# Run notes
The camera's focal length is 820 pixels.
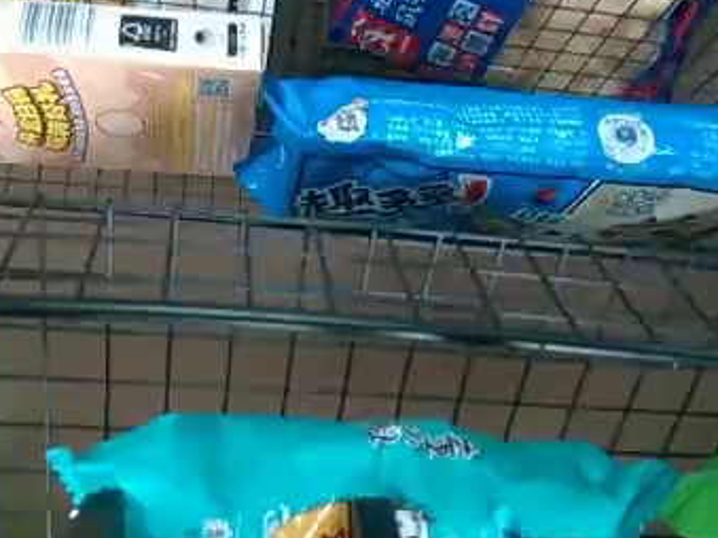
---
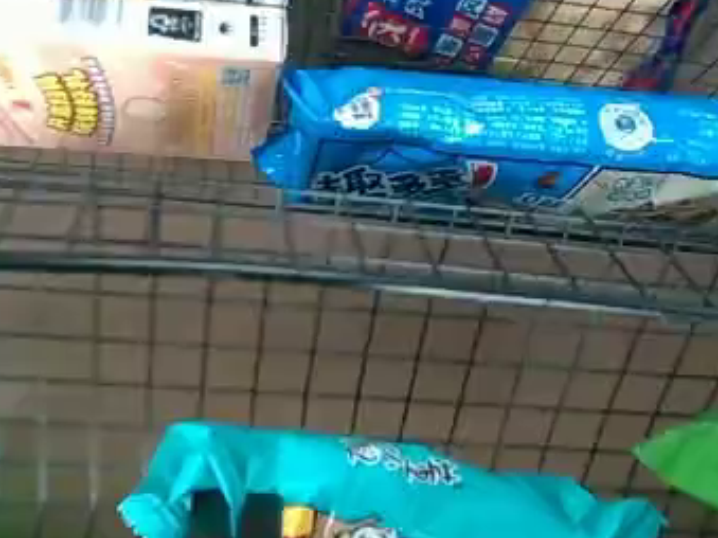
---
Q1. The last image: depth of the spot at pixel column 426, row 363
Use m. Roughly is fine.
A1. 0.63 metres.

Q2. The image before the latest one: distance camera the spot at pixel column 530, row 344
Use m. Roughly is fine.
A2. 0.14 metres.

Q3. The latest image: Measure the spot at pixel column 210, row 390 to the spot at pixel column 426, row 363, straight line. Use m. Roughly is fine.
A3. 0.16 metres.

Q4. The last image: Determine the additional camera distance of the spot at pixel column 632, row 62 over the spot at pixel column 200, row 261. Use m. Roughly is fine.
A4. 0.34 metres.

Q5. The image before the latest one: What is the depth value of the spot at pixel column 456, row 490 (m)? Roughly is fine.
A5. 0.15 metres.

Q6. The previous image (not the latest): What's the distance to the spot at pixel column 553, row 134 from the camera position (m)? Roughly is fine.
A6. 0.31 metres.

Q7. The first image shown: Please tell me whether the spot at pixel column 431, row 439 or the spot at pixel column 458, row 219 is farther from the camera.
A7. The spot at pixel column 458, row 219.

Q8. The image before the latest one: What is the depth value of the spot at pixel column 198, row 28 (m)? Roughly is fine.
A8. 0.28 metres.

